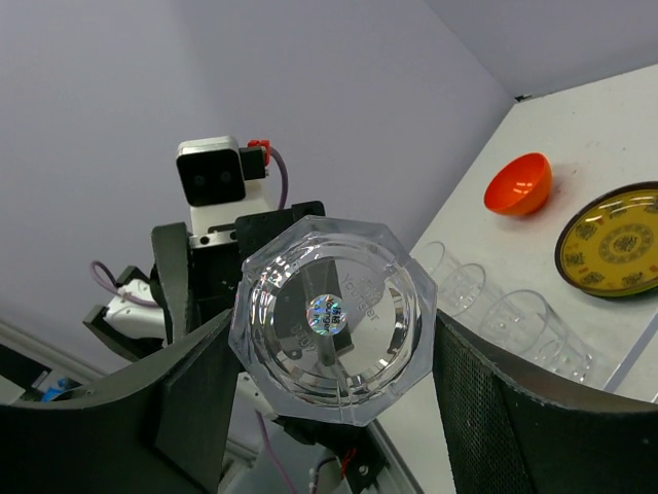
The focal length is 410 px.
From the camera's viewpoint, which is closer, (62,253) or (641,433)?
(641,433)

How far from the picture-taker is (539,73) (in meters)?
0.836

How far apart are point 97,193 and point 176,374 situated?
2.665ft

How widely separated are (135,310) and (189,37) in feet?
1.823

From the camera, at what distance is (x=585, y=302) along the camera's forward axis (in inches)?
18.31

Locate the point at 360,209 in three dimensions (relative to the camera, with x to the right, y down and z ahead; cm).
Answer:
(5.2, -9.8, 90.3)

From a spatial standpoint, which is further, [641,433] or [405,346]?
[405,346]

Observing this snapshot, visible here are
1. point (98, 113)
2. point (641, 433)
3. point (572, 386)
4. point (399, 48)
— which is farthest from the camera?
point (399, 48)

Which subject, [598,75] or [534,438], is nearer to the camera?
[534,438]

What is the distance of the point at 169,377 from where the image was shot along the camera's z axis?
0.080m

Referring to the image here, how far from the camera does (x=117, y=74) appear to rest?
2.427 ft

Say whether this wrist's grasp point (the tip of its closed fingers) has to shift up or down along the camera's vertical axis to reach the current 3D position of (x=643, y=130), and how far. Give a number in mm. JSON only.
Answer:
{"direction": "up", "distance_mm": 188}

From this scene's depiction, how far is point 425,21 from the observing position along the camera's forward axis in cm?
87.2

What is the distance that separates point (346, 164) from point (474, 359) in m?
0.818

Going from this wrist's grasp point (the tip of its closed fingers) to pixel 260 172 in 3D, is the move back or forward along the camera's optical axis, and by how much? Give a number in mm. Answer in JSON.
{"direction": "forward", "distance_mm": 133}

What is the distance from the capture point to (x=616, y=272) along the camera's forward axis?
43.8cm

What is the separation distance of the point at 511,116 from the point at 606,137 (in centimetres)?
31.3

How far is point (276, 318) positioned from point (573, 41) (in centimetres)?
84.5

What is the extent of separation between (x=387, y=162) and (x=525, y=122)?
0.294 metres

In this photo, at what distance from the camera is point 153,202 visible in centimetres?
79.1

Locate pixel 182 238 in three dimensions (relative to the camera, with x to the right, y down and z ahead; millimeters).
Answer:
(-96, -9, 251)

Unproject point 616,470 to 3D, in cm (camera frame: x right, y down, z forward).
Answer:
(3.3, 2.6, 4.8)

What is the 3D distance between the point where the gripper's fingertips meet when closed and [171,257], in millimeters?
134

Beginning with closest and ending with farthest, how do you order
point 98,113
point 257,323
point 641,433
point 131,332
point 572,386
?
point 641,433 < point 572,386 < point 257,323 < point 131,332 < point 98,113

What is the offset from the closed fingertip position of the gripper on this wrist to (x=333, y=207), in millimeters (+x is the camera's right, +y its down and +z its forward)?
(-6, -118, 736)

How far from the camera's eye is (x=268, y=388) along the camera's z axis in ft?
0.382

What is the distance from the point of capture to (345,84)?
0.851 metres
